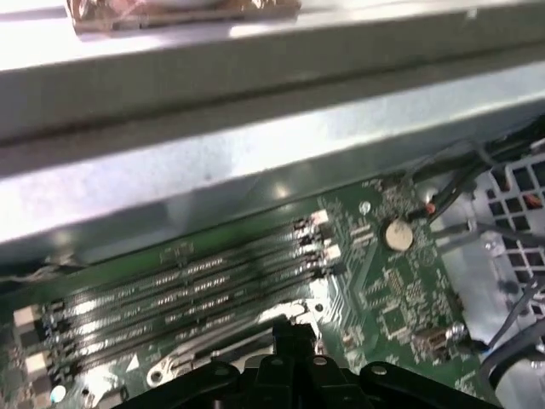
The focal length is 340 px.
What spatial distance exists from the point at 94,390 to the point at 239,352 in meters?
0.07

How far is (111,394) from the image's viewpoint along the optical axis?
161 millimetres

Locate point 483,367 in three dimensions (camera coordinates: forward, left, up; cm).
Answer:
(20.3, -12.8, -9.7)

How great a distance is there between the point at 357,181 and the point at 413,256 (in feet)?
0.20

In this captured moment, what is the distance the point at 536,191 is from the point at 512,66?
20.7 cm

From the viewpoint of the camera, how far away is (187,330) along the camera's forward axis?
6.97 inches

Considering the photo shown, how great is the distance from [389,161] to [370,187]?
0.120 ft

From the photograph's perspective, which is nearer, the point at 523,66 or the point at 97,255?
the point at 523,66

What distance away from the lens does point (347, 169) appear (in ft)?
0.52

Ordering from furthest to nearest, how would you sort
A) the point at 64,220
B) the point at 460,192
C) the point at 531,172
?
the point at 460,192 → the point at 531,172 → the point at 64,220

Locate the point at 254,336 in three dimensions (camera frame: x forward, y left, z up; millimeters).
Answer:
(183, 10, -69)

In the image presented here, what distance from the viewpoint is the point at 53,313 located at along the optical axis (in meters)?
0.16

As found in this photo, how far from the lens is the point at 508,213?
0.794ft

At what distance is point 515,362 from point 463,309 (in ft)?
0.20

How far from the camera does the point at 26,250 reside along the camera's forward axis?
0.12 metres

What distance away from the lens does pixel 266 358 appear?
11.6 centimetres

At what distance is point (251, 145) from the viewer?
45mm

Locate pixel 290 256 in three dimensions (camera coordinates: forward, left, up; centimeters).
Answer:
(19.7, -1.1, -2.8)

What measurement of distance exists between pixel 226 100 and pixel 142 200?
0.056 ft

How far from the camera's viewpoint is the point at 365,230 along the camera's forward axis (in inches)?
8.52

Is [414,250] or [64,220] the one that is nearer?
[64,220]

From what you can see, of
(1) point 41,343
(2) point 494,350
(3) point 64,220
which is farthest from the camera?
(2) point 494,350

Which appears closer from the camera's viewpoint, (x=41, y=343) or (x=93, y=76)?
(x=93, y=76)
